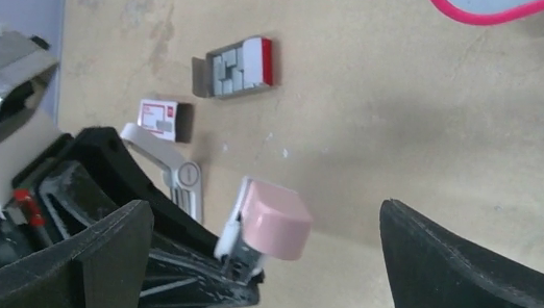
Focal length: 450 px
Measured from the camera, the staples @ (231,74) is 36.9 cm away.
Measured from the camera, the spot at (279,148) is 34.1 cm away.
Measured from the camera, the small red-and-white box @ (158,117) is 43.4 cm away.
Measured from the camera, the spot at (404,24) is 26.7 cm away.
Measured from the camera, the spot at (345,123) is 29.7 cm away.
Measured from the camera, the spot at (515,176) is 22.3 cm away.
